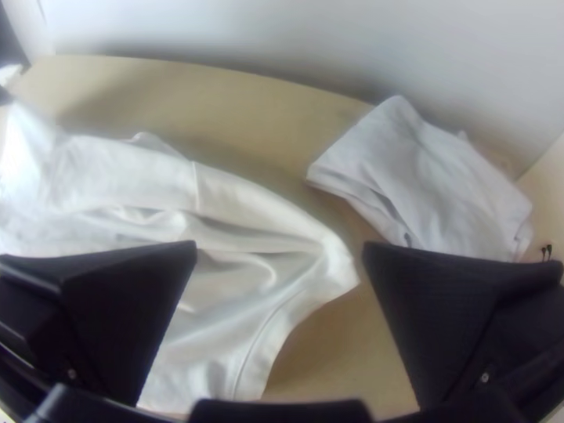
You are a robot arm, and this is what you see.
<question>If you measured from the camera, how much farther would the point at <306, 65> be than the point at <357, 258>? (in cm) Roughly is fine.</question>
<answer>roughly 26 cm</answer>
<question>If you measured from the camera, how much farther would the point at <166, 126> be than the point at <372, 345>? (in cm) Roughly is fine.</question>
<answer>roughly 10 cm</answer>
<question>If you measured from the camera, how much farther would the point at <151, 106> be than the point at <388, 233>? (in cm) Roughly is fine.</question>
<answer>roughly 8 cm</answer>
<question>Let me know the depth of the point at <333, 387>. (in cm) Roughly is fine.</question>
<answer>roughly 22 cm</answer>
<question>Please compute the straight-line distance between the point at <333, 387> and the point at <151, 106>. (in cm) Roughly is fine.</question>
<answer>roughly 43 cm</answer>
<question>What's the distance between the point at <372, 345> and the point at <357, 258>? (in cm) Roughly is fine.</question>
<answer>roughly 9 cm</answer>
